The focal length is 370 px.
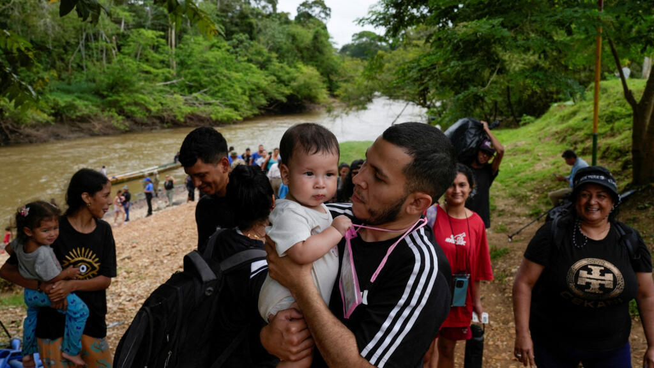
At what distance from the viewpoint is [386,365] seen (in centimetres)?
123

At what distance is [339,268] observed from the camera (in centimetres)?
154

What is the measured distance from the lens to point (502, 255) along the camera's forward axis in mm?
6051

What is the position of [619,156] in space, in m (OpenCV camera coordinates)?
(6.56, -0.62, 8.40)

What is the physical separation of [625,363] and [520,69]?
352 cm

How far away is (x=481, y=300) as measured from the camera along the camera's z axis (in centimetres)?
509

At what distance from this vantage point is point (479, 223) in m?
3.12

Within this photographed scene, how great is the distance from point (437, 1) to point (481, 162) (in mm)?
2074

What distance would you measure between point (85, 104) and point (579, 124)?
113 ft

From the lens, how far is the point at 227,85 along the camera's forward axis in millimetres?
40438

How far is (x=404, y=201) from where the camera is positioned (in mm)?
1394

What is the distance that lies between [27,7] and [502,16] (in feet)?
99.8

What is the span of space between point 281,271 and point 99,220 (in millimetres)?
2416

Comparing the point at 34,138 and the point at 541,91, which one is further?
the point at 34,138

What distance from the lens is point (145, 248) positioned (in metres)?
9.48

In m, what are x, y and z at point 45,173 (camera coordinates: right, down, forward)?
(-16.56, -0.62, 22.02)

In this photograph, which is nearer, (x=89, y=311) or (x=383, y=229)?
(x=383, y=229)

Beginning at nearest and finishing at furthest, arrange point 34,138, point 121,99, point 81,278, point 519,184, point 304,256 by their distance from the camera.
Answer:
point 304,256
point 81,278
point 519,184
point 34,138
point 121,99

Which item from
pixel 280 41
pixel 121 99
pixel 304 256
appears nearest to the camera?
pixel 304 256

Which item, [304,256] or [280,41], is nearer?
[304,256]

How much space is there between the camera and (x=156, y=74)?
127 ft

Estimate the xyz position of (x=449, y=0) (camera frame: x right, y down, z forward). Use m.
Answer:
(1.47, -2.20, 4.50)

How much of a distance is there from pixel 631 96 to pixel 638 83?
1003cm
